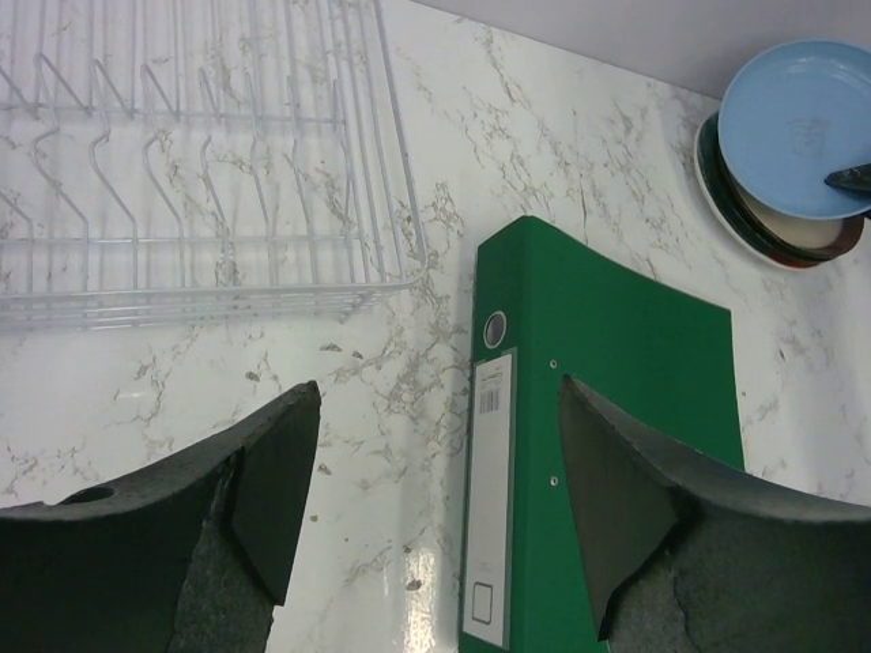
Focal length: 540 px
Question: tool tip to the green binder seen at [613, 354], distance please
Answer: 12.4 in.

